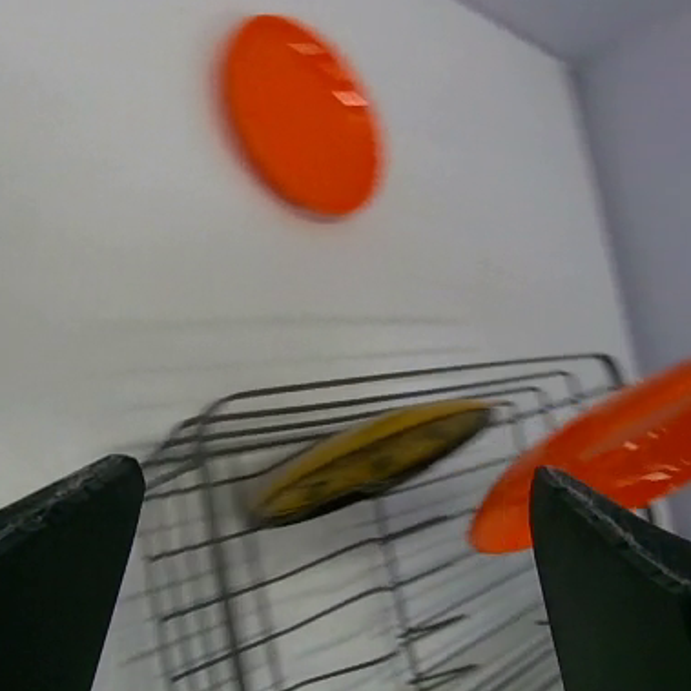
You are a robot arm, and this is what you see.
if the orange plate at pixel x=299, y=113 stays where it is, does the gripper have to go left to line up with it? yes
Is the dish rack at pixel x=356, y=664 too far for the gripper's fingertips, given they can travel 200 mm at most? yes
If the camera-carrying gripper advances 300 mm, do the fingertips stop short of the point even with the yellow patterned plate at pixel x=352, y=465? no
